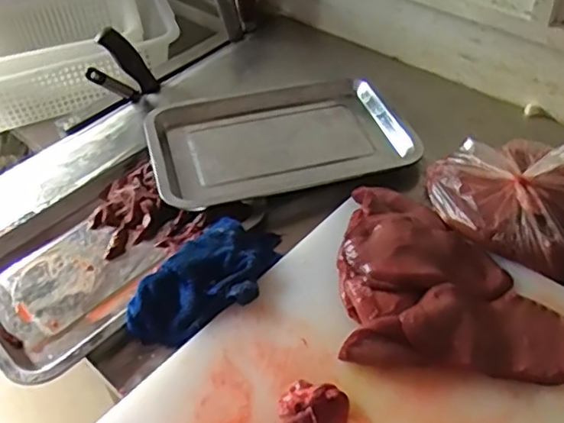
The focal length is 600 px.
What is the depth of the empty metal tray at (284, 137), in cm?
74.2
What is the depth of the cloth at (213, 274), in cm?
58.5
